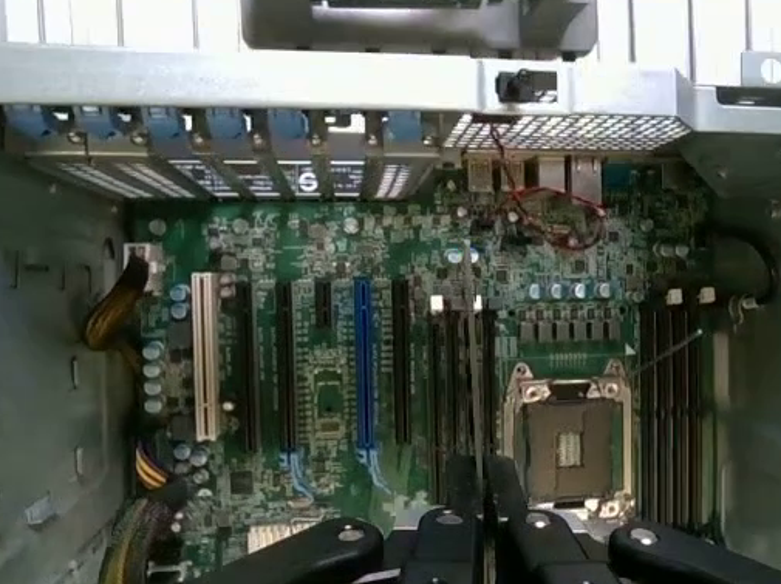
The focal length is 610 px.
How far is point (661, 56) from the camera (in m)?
0.383
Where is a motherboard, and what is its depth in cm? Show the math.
Location: (334, 346)
Edge pixels: (140, 391), (638, 335)
Apparent size = √((638 - 140)² + (391 - 335)²) = 501 px
Real size ≈ 27.8 cm
Distance from the camera = focal length × real size / apparent size = 610 × 27.8 / 501 = 33.8 cm
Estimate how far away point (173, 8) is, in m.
0.338
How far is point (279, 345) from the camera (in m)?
0.327
